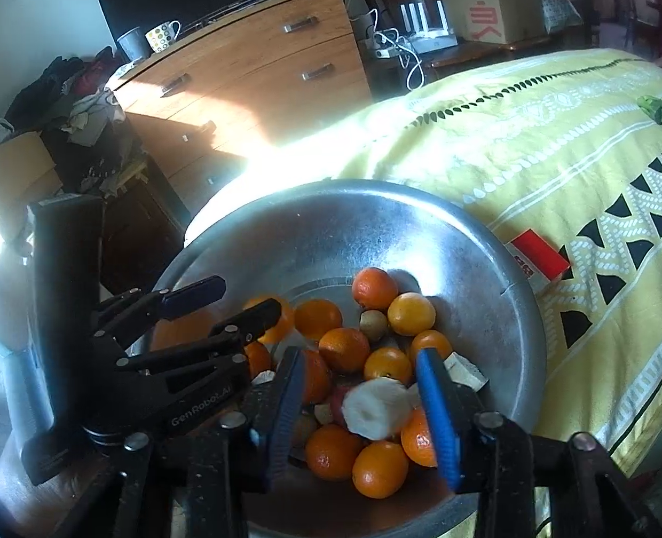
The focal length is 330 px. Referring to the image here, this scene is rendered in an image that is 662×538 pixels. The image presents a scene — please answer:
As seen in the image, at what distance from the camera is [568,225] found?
0.911 feet

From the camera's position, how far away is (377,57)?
1.042 m

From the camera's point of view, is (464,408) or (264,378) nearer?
(464,408)

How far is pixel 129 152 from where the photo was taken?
2.987 feet

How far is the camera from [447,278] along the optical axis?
254mm

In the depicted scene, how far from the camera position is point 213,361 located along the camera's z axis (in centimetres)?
14.1

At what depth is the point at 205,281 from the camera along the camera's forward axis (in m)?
0.224

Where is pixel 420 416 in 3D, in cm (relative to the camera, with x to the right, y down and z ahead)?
(5.1, 8.6, 17.3)

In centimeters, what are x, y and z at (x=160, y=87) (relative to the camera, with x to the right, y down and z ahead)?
(-52.1, -54.4, 78.2)

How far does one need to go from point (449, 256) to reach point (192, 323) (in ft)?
0.710

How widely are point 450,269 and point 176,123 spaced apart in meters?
0.966

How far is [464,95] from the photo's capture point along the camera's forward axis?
0.495 m

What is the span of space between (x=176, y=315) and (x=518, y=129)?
0.492 metres

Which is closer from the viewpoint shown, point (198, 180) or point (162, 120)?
point (162, 120)

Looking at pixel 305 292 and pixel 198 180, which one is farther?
pixel 198 180

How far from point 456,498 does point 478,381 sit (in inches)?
3.21

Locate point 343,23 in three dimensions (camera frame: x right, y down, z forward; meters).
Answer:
(0.024, -0.809, 0.860)

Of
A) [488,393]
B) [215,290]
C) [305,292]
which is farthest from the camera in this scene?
[305,292]

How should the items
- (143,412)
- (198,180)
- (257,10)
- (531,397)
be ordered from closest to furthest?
(143,412), (531,397), (257,10), (198,180)

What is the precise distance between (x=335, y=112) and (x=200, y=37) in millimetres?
541

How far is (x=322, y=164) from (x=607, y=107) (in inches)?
21.11

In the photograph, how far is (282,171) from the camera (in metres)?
0.482

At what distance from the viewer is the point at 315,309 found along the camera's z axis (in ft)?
0.853
